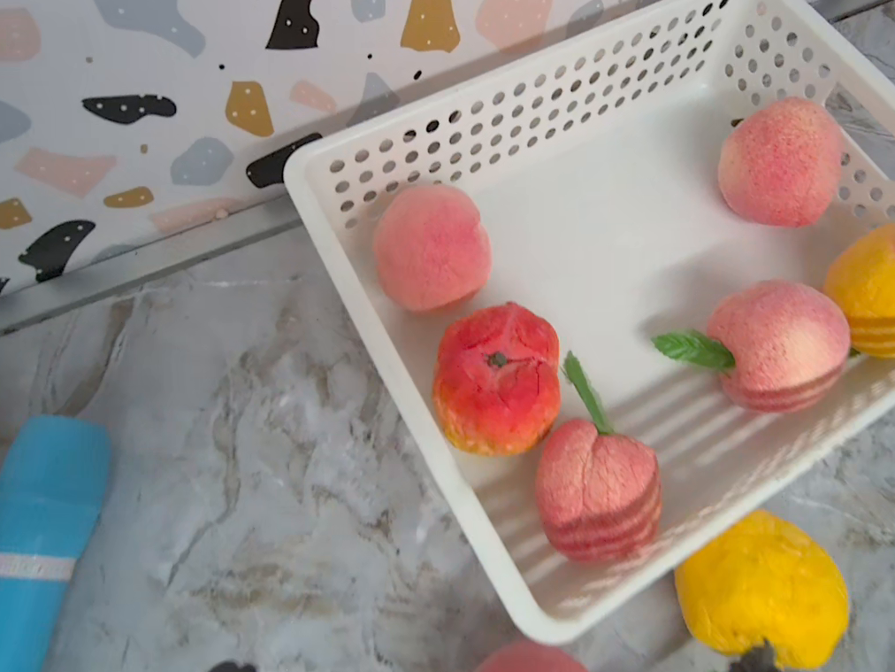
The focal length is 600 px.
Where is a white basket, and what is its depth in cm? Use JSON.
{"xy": [581, 139], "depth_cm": 42.1}
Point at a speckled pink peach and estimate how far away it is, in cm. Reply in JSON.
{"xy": [781, 154], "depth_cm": 35.4}
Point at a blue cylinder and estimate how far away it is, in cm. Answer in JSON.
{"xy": [50, 490], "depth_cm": 27.4}
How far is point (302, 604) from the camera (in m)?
0.300
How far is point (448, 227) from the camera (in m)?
0.312
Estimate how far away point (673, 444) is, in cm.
34.3
